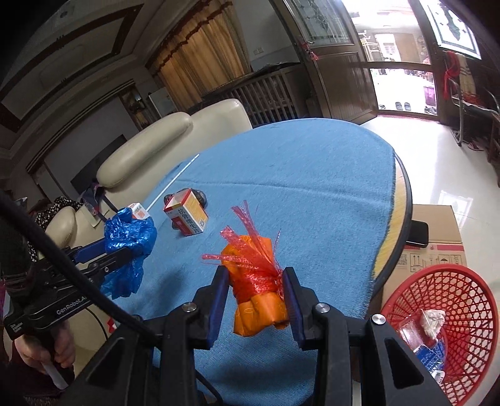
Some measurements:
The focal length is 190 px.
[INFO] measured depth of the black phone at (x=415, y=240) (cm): 33
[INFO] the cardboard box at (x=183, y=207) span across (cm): 6
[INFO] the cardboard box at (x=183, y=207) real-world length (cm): 9
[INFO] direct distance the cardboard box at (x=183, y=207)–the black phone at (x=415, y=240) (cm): 52
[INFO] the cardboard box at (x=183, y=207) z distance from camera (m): 0.34
